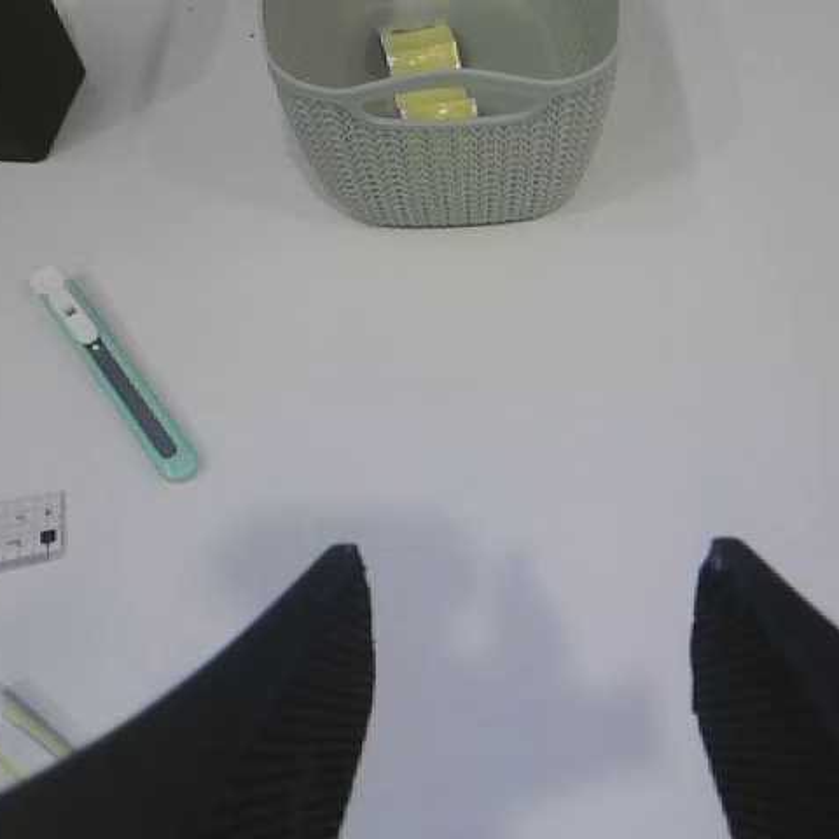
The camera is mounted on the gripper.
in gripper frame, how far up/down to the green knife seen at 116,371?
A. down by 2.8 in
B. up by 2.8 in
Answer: A
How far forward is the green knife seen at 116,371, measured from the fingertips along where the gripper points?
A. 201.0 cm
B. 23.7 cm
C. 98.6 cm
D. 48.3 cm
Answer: B
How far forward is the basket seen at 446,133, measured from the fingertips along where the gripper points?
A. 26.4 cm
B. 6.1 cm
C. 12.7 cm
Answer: A
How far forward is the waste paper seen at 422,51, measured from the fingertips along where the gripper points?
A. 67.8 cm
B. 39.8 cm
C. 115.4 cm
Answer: B
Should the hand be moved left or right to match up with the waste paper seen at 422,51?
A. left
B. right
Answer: A
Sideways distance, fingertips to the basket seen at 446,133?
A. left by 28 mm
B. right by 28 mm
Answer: A
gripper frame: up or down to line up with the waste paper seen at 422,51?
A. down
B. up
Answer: B
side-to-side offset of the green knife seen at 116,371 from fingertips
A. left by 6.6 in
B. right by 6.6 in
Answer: A
